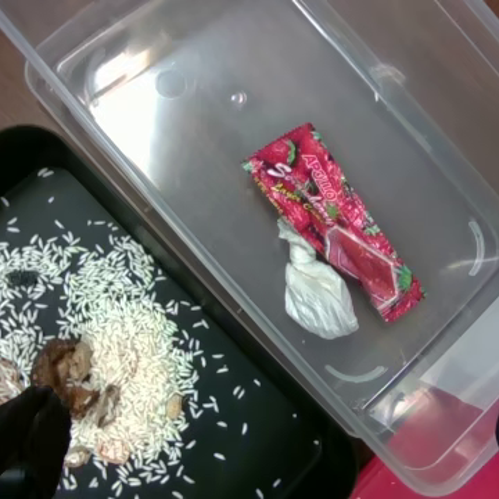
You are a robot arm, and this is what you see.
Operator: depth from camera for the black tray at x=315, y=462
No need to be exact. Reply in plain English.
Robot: The depth is 277 millimeters.
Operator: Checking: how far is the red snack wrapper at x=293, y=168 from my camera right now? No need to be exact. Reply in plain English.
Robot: 280 millimeters from the camera.
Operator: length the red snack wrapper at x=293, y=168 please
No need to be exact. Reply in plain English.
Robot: About 134 millimeters.
